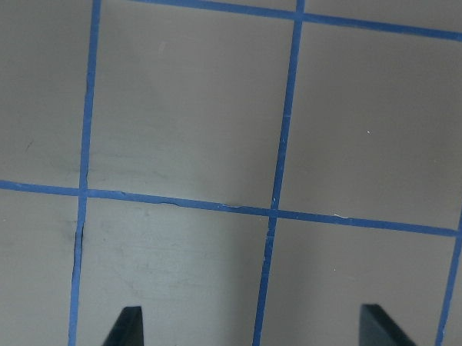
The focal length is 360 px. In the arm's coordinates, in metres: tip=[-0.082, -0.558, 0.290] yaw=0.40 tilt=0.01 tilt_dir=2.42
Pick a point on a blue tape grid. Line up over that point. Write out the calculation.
Blue tape grid: at (83, 192)
Going straight down, the gripper lands at: (232, 208)
Gap right in the picture ~ -0.187 m
Gap up in the picture ~ 0.024 m
Picture right, in the arm's axes = (cos(yaw), sin(yaw)) = (cos(0.40), sin(0.40)) = (0.921, 0.389)
Picture up, in the arm's axes = (-sin(yaw), cos(yaw)) = (-0.389, 0.921)
Move = gap right * picture right + gap up * picture up = -0.187 * (0.921, 0.389) + 0.024 * (-0.389, 0.921) = (-0.182, -0.051) m
Goal = tip + move = (-0.082, -0.558) + (-0.182, -0.051) = (-0.264, -0.609) m
Length of the move = sqrt((-0.182)**2 + (-0.051)**2) = 0.189 m
Lined up before moving (within 0.02 m)? 0.189 >= 0.02, so no
